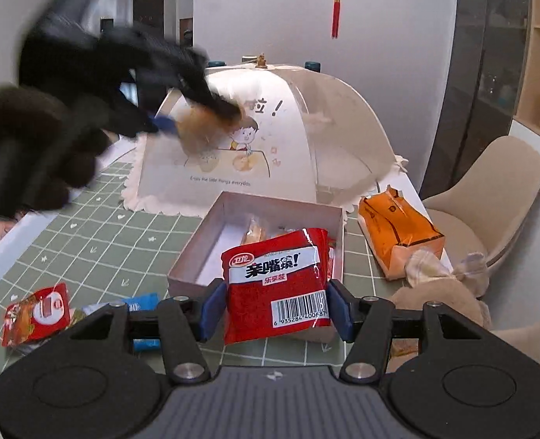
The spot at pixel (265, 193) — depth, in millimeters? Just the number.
515
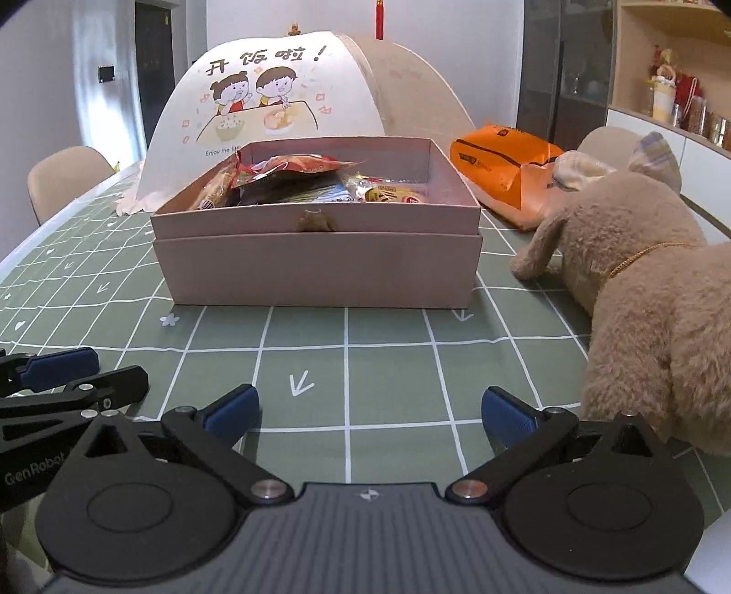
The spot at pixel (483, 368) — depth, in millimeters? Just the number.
170
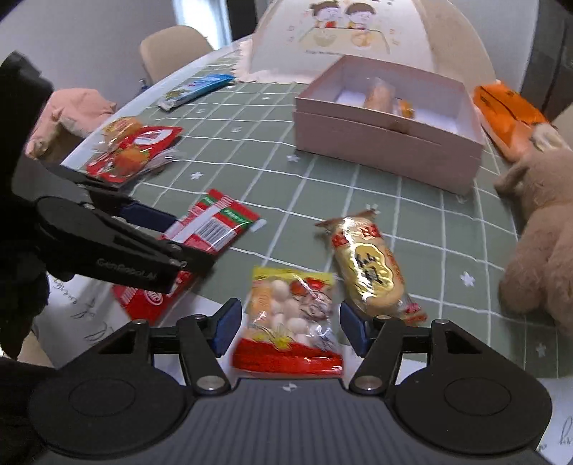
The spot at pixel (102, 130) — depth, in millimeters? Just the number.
334
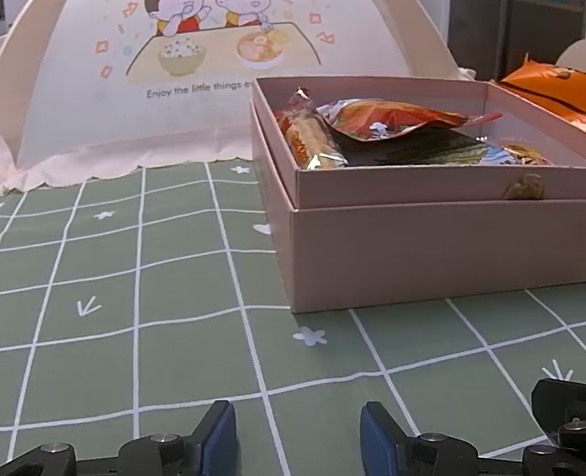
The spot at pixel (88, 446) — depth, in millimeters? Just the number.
154
